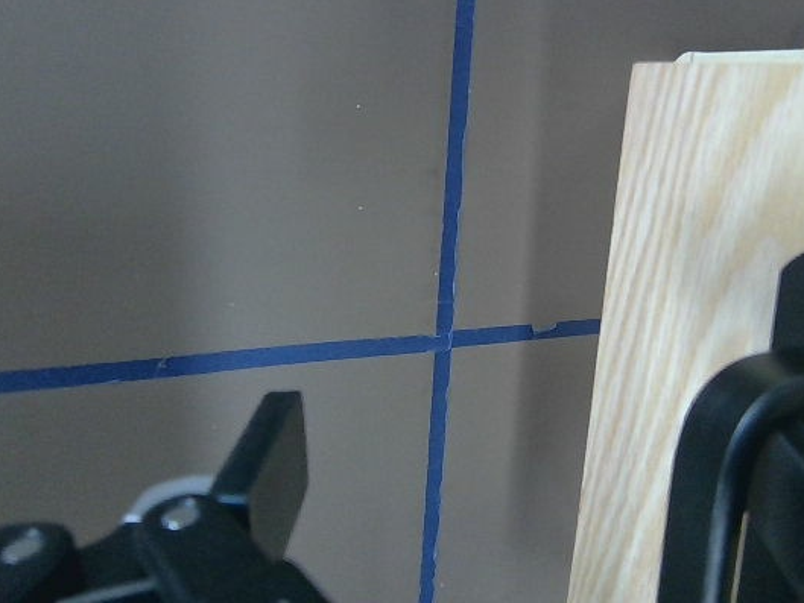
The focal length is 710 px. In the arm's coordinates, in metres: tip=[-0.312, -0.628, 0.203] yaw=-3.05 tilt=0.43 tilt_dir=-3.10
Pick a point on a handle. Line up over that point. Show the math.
Handle: pixel (733, 468)
Spot straight below the gripper: (323, 231)
Gap right in the picture ≈ 0.026 m
Gap up in the picture ≈ 0.000 m
Picture right, in the arm's axes = (cos(yaw), sin(yaw)) = (cos(-3.05), sin(-3.05)) = (-0.996, -0.091)
Picture up, in the arm's axes = (-sin(yaw), cos(yaw)) = (0.091, -0.996)
Move = gap right × picture right + gap up × picture up = 0.026 × (-0.996, -0.091) + 0.000 × (0.091, -0.996) = (-0.026, -0.002) m
Target = tip + move = (-0.312, -0.628) + (-0.026, -0.002) = (-0.338, -0.630) m
Length of the move = √((-0.026)² + (-0.002)²) = 0.026 m
Lined up to begin with (within 0.02 m)? 0.026 ≥ 0.02, so no
